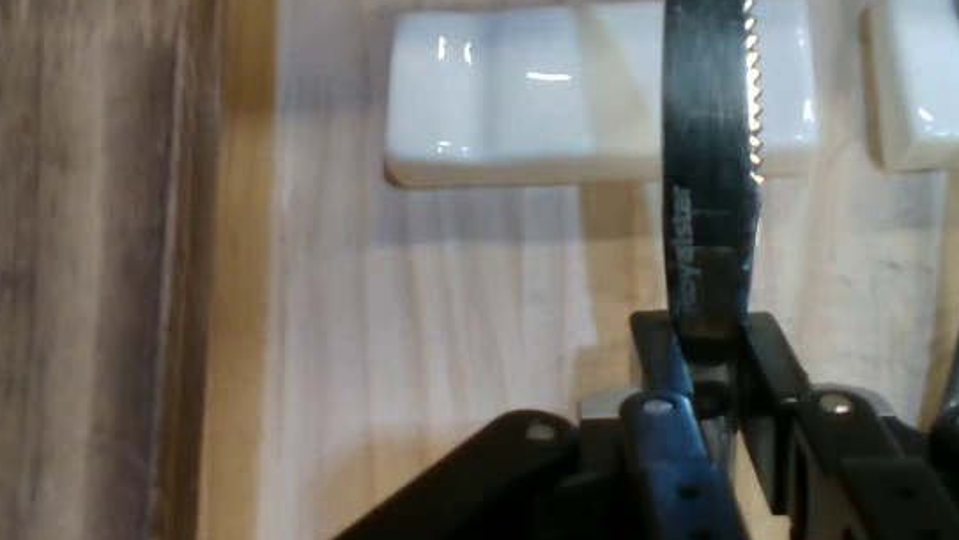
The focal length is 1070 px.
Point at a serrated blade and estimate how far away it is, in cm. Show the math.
Pixel: (710, 105)
Opposite edges: (662, 63), (754, 63)
Size in the image = 754 − 662 = 92 px
Real size ≈ 1.4 cm
Distance = focal length × real size ÷ size in the image = 1070 × 1.4 ÷ 92 = 16.3 cm
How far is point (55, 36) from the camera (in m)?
0.180
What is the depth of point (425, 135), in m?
0.259
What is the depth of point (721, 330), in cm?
17.3
